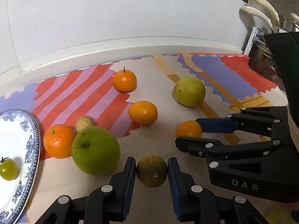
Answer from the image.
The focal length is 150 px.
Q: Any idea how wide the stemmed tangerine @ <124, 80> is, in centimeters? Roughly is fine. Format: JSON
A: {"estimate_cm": 4}
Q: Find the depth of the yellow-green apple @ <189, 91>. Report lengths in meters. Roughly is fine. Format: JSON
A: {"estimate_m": 0.21}
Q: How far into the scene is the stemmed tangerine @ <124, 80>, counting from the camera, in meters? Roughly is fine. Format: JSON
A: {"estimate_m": 0.23}
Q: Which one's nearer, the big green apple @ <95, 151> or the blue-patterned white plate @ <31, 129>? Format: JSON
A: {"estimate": "big green apple"}
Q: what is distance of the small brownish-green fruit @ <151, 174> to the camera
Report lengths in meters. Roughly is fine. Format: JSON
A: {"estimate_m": 0.11}
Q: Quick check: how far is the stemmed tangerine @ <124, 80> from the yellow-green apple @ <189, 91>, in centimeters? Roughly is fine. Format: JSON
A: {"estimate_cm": 10}
